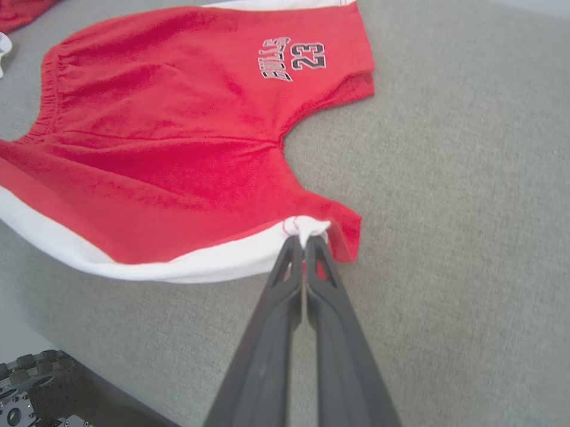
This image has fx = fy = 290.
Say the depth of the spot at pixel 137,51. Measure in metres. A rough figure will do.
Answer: About 0.31 metres from the camera.
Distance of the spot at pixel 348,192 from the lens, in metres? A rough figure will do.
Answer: About 0.23 metres.
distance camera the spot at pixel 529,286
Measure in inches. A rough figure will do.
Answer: Around 7 inches.
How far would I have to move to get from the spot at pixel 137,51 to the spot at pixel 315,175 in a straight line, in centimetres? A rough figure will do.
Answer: approx 22 centimetres
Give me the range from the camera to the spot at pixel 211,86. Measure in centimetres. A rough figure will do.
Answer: Somewhere near 28 centimetres.
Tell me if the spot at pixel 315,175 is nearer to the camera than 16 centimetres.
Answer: no
